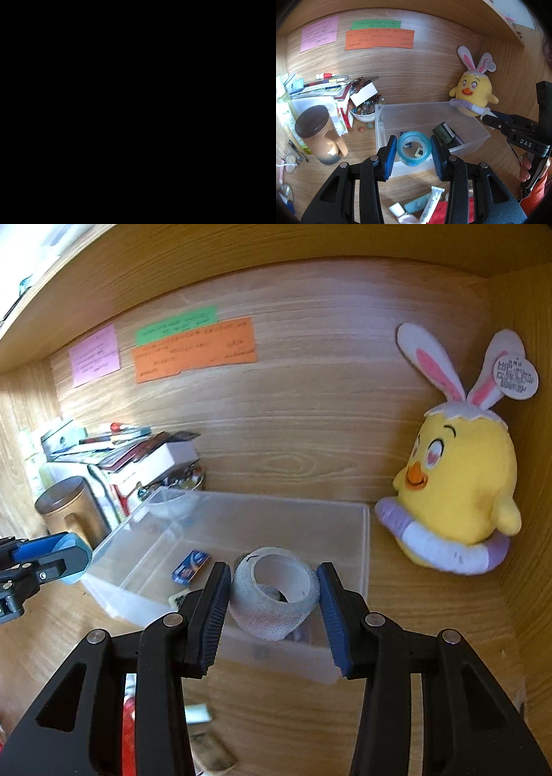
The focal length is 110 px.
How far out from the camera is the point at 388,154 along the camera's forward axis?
0.08 metres

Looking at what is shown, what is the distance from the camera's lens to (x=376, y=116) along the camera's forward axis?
21.9 cm

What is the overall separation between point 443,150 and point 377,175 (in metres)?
0.06

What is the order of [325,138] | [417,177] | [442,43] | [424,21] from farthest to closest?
[442,43], [424,21], [417,177], [325,138]

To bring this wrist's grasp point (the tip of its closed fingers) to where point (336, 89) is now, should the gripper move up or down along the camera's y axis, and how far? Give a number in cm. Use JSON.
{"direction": "up", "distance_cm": 8.4}

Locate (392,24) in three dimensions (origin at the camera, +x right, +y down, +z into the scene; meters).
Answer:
(-0.064, -0.252, 0.226)

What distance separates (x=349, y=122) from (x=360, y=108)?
0.05 meters

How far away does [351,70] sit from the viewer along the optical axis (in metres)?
0.27

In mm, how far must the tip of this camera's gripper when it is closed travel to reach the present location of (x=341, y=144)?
128

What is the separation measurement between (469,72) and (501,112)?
20.7 centimetres

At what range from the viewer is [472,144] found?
19.3 centimetres

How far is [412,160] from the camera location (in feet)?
0.34

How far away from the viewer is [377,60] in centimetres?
28.1

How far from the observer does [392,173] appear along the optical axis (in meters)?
0.17

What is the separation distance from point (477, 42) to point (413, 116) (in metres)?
0.43

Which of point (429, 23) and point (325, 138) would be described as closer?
point (325, 138)

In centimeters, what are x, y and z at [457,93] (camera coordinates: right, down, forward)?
(17.1, -7.3, 39.3)

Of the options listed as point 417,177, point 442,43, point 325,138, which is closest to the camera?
point 325,138

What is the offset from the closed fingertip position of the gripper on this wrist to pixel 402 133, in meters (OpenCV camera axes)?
(-0.029, 0.023, 0.142)

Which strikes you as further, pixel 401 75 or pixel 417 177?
pixel 401 75

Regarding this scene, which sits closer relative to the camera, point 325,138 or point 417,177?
point 325,138

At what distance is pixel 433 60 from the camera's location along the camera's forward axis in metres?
0.34

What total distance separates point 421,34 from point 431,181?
40.3 centimetres

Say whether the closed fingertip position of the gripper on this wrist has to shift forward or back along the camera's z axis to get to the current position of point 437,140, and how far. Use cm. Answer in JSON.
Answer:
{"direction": "back", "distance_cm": 2.8}

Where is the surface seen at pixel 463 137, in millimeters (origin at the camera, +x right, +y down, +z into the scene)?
(154, 81, 300)

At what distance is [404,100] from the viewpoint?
396mm

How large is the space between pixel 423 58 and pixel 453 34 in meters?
0.16
